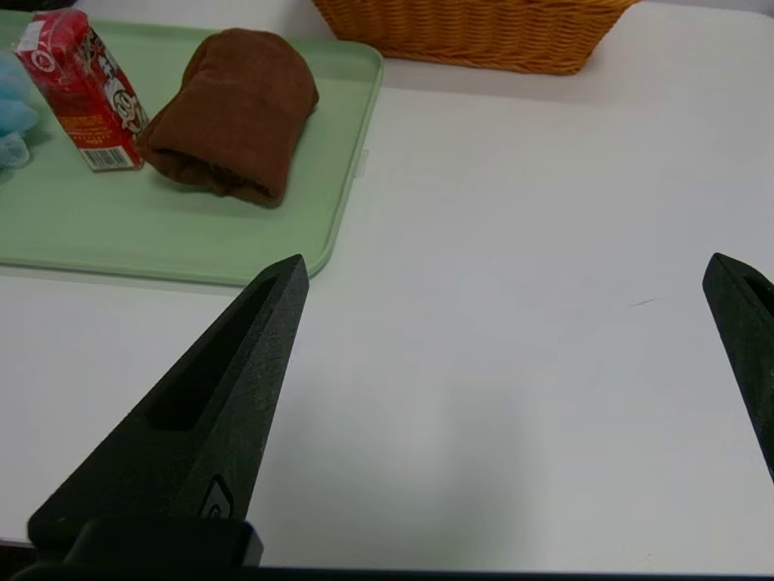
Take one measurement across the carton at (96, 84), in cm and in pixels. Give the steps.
Physical span ≈ 5.2 cm
Opposite edges: (54, 113), (121, 69)
Span in pixels = √((121 - 54)² + (113 - 69)²) = 80 px
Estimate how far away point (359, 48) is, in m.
0.454
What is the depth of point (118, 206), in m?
0.342
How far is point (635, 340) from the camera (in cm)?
30.7
